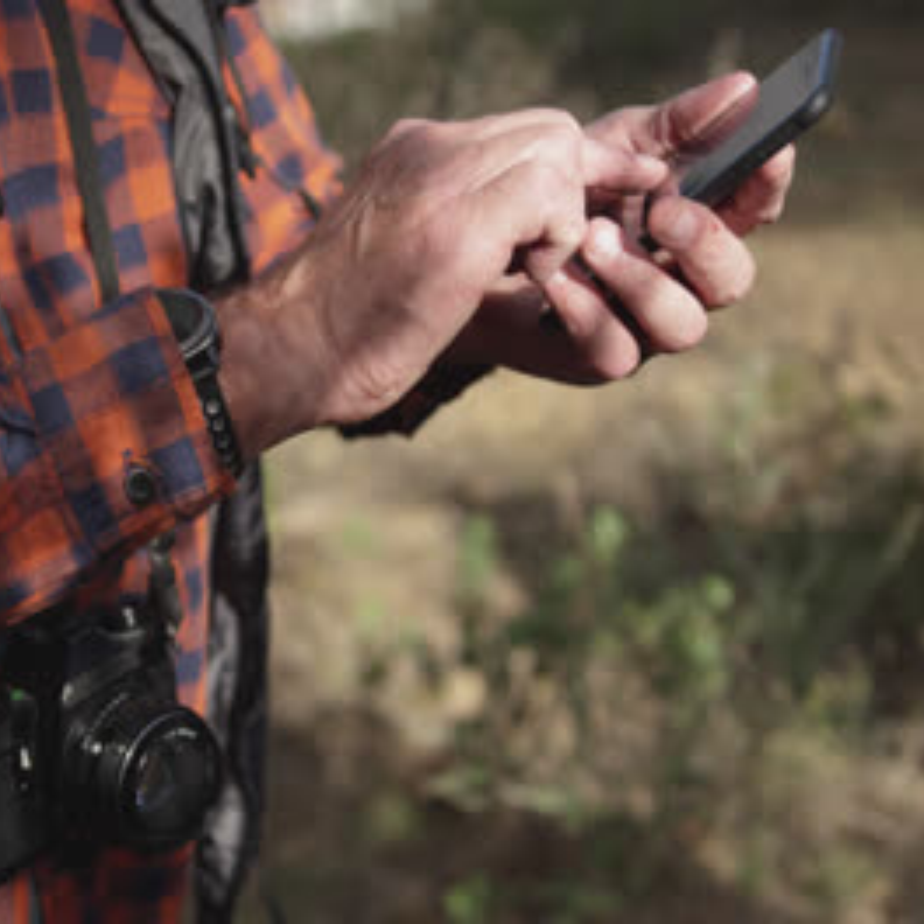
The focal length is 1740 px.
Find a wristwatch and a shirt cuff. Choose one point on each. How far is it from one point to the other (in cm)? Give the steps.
Wristwatch: at (204, 365), depth ≈ 64.1 cm
Shirt cuff: at (124, 425), depth ≈ 62.9 cm
Gap across the image ≈ 3.6 cm
Depth gap = 64.1 - 62.9 = 1.2 cm
Straight-line distance = √(gap across the image² + depth gap²) = √(3.6² + 1.2²) = 3.8 cm
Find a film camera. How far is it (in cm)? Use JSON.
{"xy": [61, 754], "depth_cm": 71.5}
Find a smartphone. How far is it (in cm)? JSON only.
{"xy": [768, 124], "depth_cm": 66.5}
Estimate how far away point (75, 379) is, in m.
0.631
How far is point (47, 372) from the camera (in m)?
0.635
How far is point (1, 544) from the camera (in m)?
0.621
